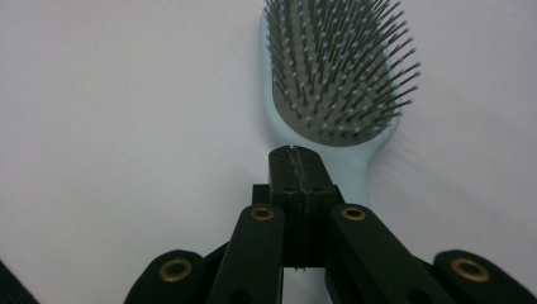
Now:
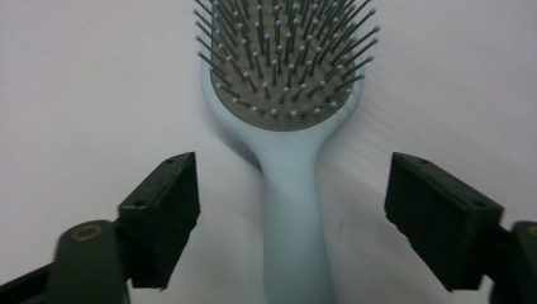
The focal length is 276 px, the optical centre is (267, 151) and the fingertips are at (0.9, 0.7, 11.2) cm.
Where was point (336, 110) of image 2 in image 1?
[379, 131]
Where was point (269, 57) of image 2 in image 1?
[322, 75]
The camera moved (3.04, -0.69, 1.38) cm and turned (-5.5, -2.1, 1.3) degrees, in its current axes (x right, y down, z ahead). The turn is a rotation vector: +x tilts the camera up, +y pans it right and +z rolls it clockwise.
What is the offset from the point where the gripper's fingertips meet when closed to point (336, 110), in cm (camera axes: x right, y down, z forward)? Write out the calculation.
In image 1: (379, 131)
Lens distortion: small
With the camera's turn undone = (379, 131) rotated by (5.5, 2.1, -1.3) degrees = (392, 101)
Parallax in x = 392 − 336 = 56 px
Pixels from centre = 392 − 267 = 125 px
Depth = (focal length × move right − pixels from centre × move ahead) ÷ parallax = (276 × 3.04 − 125 × 1.38) ÷ 56 = (839.04 − 172.5) ÷ 56 = 666.54 ÷ 56 = 11.9 cm
Right of the camera = (x − centre x) × depth ÷ focal length = (336 − 267) × 11.9 ÷ 276 = 3.0 cm
Down from the camera = (y − centre y) × depth ÷ focal length = (110 − 151) × 11.9 ÷ 276 = -1.8 cm
From the fingertips = (right, down, depth) − fingertips = (3.0, -1.8, 11.9) − (0.9, 0.7, 11.2) = (2.1, -2.5, 0.7) cm
Between the fingers? no
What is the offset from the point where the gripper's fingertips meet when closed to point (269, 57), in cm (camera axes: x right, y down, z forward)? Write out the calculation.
In image 1: (322, 75)
Lens distortion: small
With the camera's turn undone = (322, 75) rotated by (5.5, 2.1, -1.3) degrees = (332, 43)
Parallax in x = 332 − 269 = 63 px
Pixels from centre = 332 − 267 = 65 px
Depth = (focal length × move right − pixels from centre × move ahead) ÷ parallax = (276 × 3.04 − 65 × 1.38) ÷ 63 = (839.04 − 89.7) ÷ 63 = 749.34 ÷ 63 = 11.9 cm
Right of the camera = (x − centre x) × depth ÷ focal length = (269 − 267) × 11.9 ÷ 276 = 0.1 cm
Down from the camera = (y − centre y) × depth ÷ focal length = (57 − 151) × 11.9 ÷ 276 = -4.1 cm
From the fingertips = (right, down, depth) − fingertips = (0.1, -4.1, 11.9) − (0.9, 0.7, 11.2) = (-0.8, -4.8, 0.7) cm
Between the fingers? no
